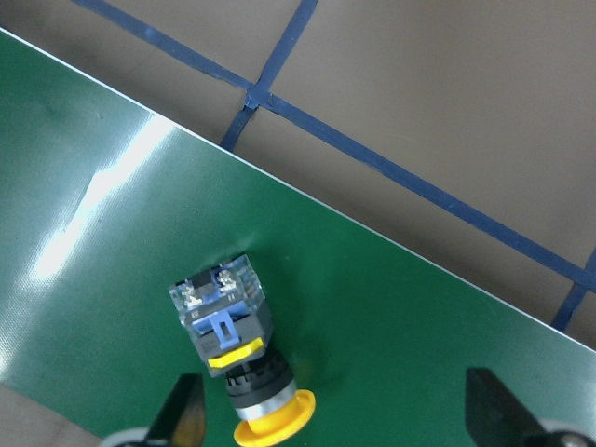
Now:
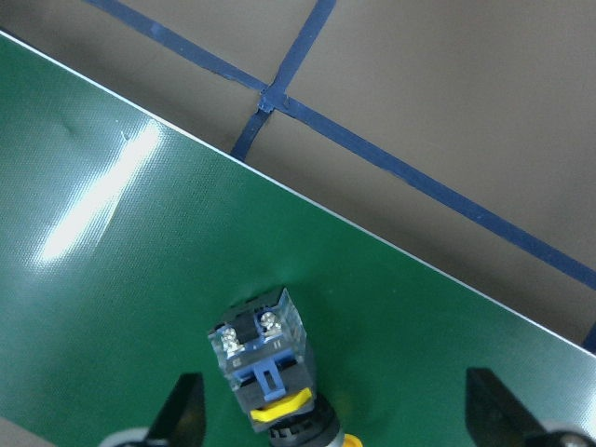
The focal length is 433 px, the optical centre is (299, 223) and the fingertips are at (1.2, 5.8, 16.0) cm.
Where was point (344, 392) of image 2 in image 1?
[300, 351]
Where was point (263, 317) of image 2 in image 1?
[219, 274]
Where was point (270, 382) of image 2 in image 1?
[225, 332]
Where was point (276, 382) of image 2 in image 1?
[230, 332]
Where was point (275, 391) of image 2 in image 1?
[229, 340]
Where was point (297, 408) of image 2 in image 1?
[249, 354]
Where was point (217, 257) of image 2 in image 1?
[189, 229]
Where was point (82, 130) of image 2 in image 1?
[60, 109]
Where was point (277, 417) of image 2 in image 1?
[231, 363]
